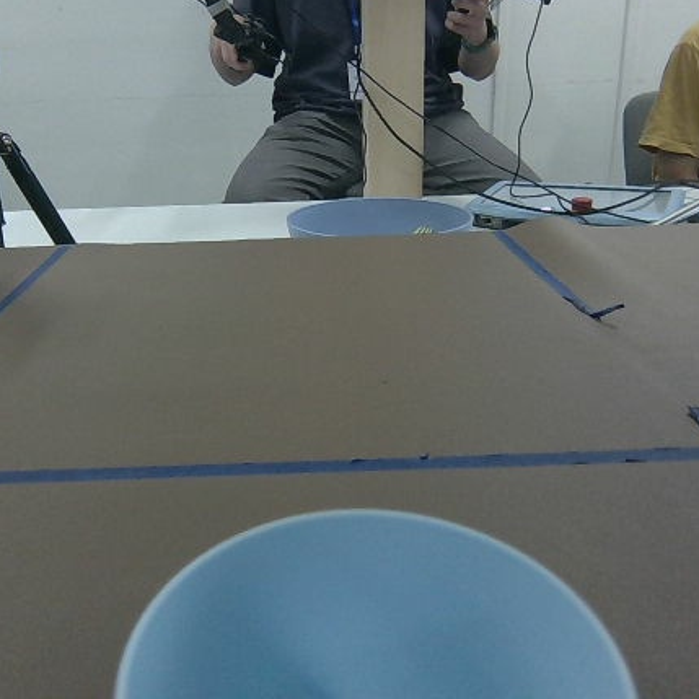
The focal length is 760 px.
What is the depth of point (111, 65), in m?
2.378
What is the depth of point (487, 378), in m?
0.408
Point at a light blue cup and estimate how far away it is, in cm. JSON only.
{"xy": [375, 618], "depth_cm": 15.4}
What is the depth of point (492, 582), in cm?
14.3
